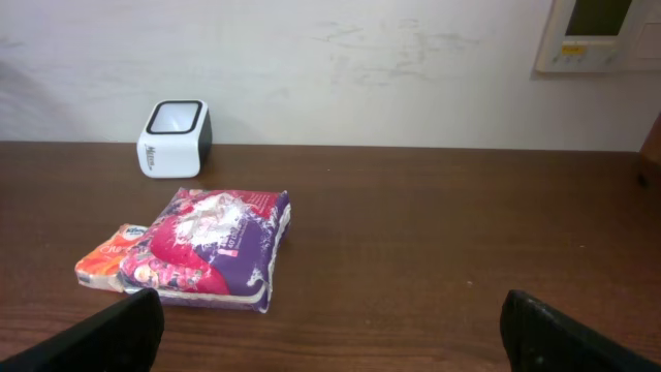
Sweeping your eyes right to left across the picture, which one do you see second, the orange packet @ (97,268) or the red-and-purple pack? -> The orange packet.
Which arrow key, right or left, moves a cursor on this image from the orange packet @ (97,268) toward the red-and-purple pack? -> Right.
